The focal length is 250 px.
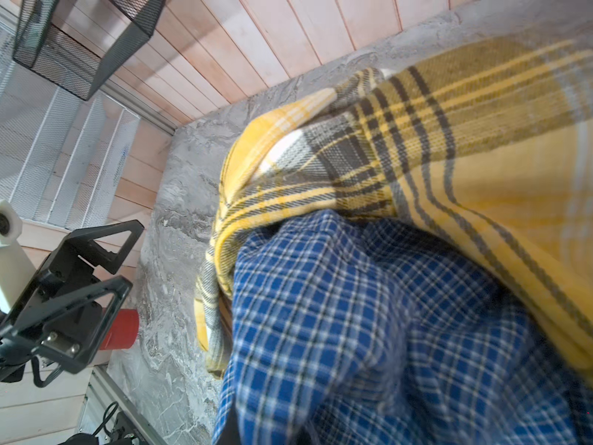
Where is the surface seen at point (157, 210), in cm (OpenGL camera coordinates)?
(-41.8, 3.3, -69.4)

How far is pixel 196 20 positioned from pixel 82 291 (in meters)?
0.508

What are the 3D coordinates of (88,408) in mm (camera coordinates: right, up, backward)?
(-560, -470, -604)

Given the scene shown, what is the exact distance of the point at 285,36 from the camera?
1.536 ft

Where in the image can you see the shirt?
(366, 328)

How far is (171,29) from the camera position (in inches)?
18.95

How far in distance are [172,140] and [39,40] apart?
1.306 ft

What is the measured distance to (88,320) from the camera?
0.202 meters

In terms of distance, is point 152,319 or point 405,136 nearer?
point 405,136

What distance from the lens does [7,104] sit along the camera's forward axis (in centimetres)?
45.6

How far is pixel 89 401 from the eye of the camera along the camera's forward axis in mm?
609

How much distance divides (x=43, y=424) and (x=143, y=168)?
696 millimetres

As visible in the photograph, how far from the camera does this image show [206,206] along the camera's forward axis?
1.854ft

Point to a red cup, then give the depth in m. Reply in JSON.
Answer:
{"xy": [122, 330], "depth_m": 0.561}

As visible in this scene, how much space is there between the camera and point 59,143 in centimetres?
53.3

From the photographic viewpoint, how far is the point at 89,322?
0.203m

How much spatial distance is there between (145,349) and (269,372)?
63.8 cm

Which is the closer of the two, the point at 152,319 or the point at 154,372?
the point at 154,372

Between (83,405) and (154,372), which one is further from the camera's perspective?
(83,405)
